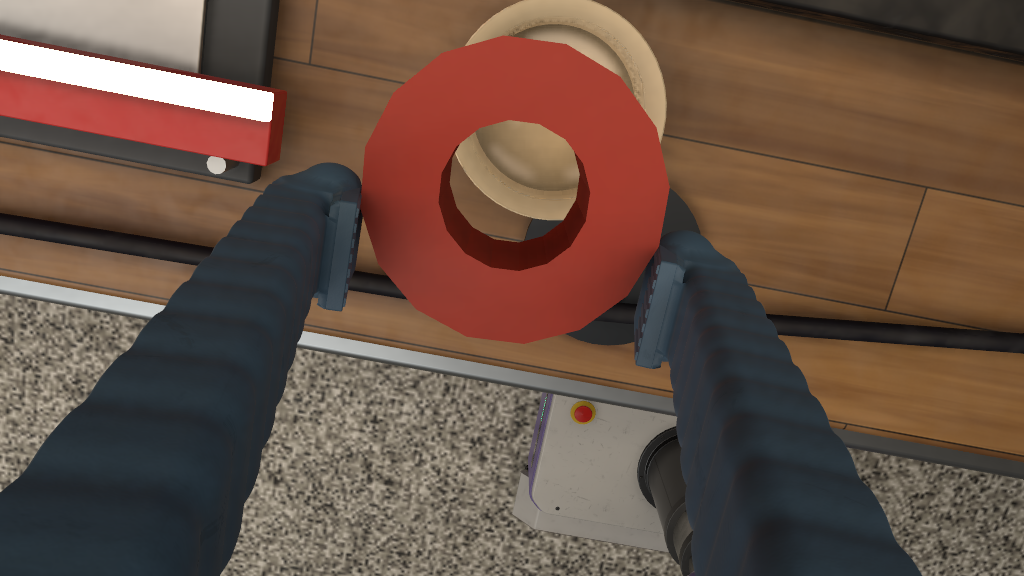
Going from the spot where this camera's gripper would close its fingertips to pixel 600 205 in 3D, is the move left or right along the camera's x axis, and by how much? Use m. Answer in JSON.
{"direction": "right", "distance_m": 0.035}

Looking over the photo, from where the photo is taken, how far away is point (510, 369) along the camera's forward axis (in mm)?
846

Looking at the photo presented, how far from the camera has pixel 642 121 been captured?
280 mm

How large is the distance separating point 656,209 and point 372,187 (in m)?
0.101

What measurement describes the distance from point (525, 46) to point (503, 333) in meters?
0.102

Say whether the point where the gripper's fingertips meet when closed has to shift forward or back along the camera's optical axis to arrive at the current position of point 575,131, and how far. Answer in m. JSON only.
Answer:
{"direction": "back", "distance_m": 0.021}

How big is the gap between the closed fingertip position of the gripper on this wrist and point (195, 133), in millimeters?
425

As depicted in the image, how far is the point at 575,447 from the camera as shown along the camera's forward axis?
1.546m

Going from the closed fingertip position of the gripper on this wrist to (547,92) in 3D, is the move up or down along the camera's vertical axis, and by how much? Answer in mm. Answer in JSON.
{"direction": "up", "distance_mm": 58}

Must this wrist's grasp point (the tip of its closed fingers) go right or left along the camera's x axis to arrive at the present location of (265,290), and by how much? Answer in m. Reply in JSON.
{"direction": "left", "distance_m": 0.048}

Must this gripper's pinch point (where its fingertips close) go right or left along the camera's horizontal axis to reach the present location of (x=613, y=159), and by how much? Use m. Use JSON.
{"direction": "right", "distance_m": 0.039}

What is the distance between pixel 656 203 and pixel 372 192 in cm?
10.1

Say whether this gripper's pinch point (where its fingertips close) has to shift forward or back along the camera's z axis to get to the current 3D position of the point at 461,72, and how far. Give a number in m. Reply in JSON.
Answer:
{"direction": "back", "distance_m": 0.026}

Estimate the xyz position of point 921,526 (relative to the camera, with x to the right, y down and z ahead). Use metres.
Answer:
(0.939, 0.547, 1.860)

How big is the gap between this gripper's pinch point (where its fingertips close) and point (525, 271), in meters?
0.012

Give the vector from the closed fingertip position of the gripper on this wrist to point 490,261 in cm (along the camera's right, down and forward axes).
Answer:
(-0.4, -0.1, 0.0)

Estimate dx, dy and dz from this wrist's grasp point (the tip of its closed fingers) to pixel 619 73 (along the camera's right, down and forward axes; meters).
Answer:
(0.098, -0.178, 0.404)

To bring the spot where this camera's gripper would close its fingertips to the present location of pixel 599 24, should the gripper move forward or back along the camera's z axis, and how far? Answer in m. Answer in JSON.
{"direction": "forward", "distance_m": 0.317}

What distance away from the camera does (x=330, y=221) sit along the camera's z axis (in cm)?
26.3

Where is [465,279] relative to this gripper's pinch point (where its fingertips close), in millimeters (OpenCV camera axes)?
(-13, 6, -7)
